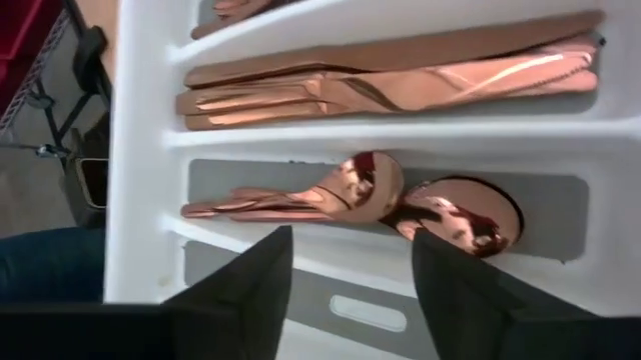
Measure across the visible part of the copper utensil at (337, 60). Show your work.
Physical size ~ 22.3 cm
Opposite edges: (184, 81), (594, 27)
Apparent size = sqrt((594 - 184)**2 + (81 - 27)**2) = 414 px
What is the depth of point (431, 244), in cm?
9.0
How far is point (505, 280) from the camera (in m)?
0.069
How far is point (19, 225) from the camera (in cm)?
213.6
